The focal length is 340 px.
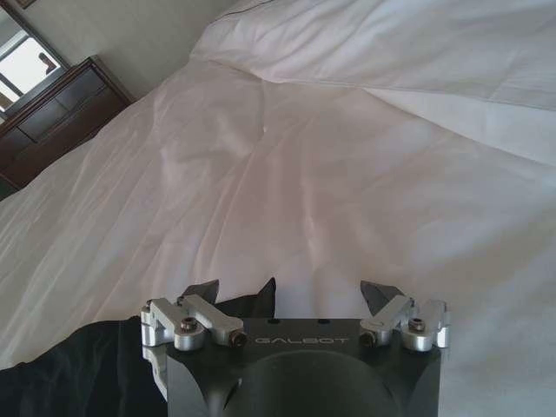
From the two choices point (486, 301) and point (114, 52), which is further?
point (114, 52)

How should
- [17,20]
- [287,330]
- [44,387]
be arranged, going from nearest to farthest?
1. [287,330]
2. [44,387]
3. [17,20]

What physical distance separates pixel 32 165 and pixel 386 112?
3.05 meters

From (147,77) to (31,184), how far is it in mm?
2166

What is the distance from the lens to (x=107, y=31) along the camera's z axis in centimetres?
282.4

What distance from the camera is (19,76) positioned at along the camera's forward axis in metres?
2.72

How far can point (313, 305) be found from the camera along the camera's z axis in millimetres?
230

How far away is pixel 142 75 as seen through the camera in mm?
3047

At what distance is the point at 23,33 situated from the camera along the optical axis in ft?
8.59

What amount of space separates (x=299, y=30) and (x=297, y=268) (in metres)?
0.40

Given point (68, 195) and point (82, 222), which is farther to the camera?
point (68, 195)

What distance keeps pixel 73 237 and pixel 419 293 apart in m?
0.57

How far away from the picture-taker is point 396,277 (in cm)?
21.0

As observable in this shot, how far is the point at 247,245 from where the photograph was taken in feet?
0.98

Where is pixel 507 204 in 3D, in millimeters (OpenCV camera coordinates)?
(142, -4, 206)

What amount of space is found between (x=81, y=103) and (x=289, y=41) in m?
2.58

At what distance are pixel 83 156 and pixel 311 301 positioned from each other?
1117 millimetres

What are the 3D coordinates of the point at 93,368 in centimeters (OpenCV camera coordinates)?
(-16.1, 14.0, 30.2)

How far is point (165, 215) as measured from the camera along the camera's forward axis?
464 millimetres

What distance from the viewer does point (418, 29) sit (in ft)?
0.98

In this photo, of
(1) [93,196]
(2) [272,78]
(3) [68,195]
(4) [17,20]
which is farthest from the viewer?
(4) [17,20]

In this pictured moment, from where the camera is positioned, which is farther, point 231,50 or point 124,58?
point 124,58

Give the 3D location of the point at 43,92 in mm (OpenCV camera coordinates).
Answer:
(-1690, -876, 2478)
